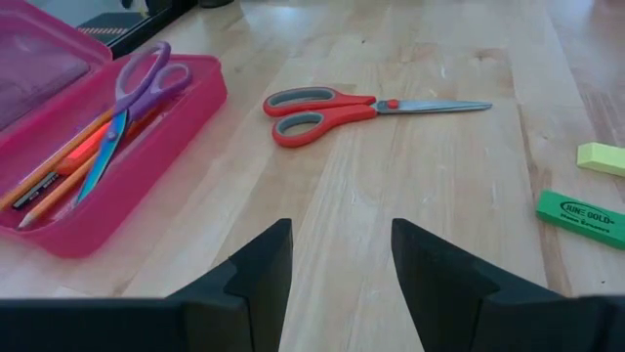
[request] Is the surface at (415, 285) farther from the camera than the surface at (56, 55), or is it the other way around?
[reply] the surface at (56, 55)
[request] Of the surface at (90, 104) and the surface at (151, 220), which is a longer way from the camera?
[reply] the surface at (90, 104)
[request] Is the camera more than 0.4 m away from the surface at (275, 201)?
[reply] no
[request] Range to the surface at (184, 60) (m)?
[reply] around 0.300 m
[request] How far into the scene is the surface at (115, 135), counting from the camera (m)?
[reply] around 0.263 m
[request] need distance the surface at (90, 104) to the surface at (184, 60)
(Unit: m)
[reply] around 0.114 m
